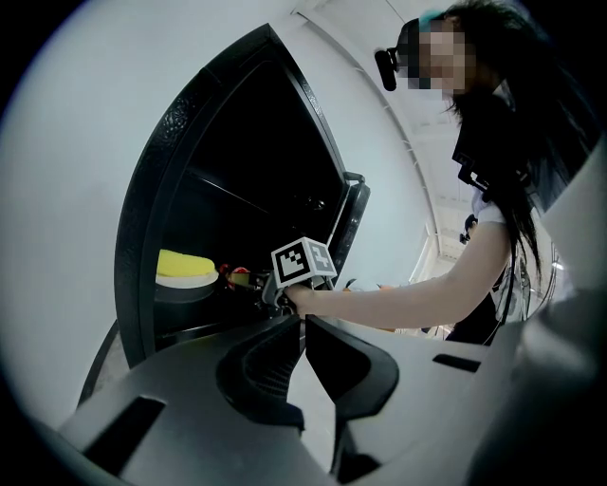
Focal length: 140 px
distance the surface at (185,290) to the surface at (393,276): 108 inches
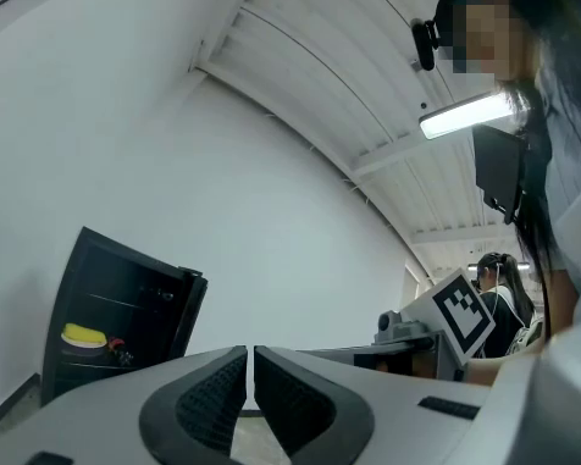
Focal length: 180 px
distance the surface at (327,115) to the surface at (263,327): 85 inches
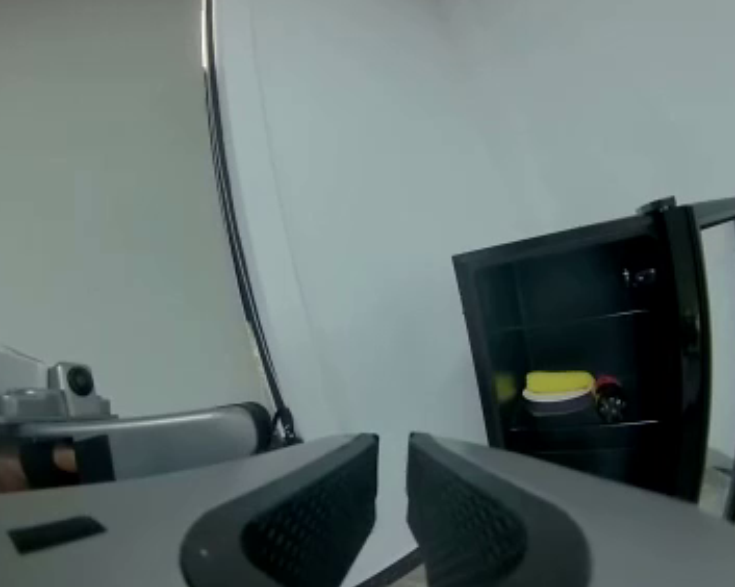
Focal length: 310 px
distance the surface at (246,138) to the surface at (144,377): 28 inches
